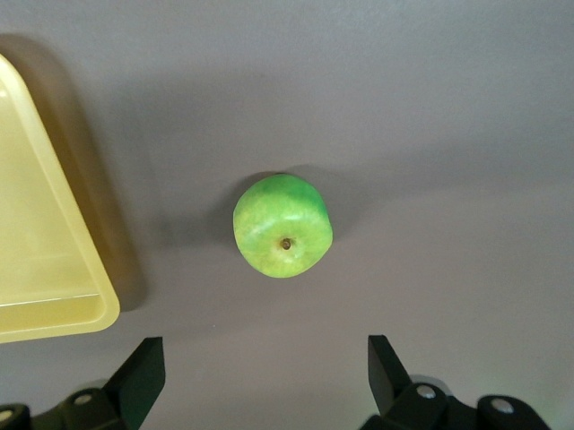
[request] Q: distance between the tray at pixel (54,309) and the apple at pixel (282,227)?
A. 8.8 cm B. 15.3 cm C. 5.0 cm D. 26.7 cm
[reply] D. 26.7 cm
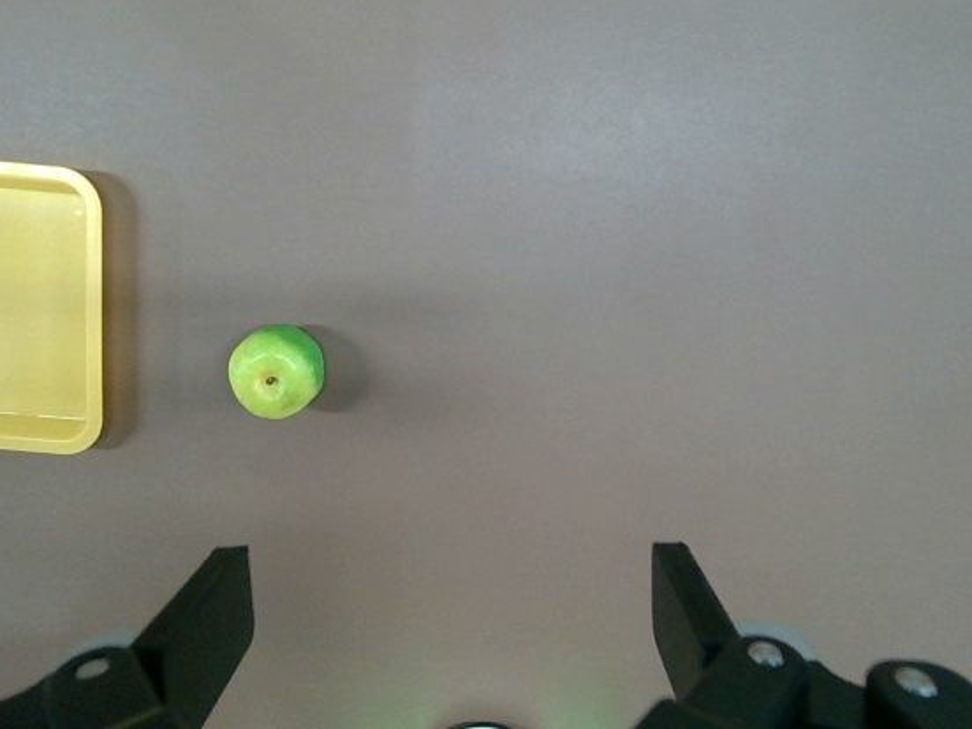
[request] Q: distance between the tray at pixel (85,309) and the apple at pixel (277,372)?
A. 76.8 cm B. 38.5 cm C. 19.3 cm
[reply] C. 19.3 cm
